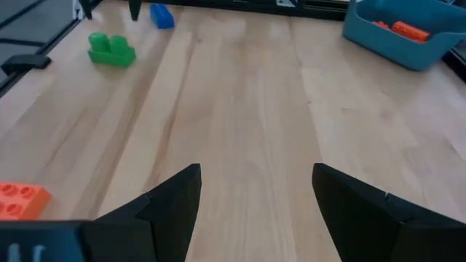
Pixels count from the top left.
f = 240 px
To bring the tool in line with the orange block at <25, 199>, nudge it left.
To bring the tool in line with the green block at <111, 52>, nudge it left.
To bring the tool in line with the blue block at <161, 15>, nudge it left.
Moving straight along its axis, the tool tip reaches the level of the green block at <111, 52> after 28.3 centimetres.
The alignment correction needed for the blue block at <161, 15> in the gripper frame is 15.0 centimetres left and 10.8 centimetres up.
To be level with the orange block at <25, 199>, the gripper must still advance 7.4 centimetres.
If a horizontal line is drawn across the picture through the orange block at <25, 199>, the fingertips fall above it.
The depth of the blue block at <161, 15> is 44.6 centimetres.
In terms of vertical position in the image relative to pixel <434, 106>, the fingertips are further down.
